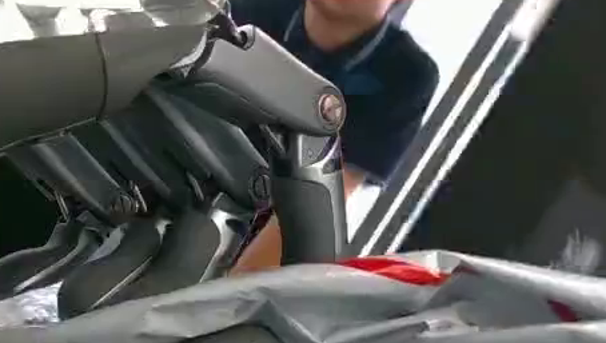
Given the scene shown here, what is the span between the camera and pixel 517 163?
0.922 feet

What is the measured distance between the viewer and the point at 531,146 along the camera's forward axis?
280 mm

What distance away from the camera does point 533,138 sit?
280 mm

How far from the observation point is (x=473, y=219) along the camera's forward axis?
0.285m

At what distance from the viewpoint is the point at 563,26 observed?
0.281 metres

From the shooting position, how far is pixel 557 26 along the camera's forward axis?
0.925 feet
